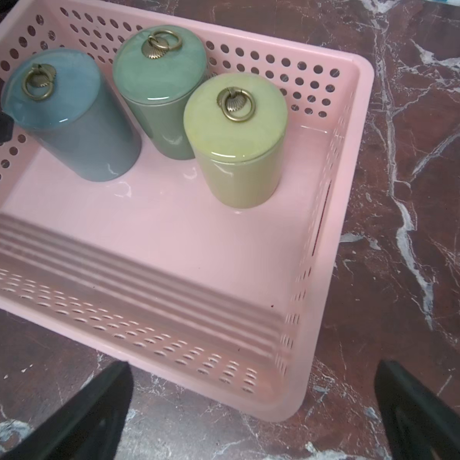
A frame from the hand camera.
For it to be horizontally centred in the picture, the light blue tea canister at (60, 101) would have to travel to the right.
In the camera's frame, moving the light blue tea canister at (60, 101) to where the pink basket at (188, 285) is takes 8.8 centimeters right, 14.1 centimeters down and 4.4 centimeters forward.
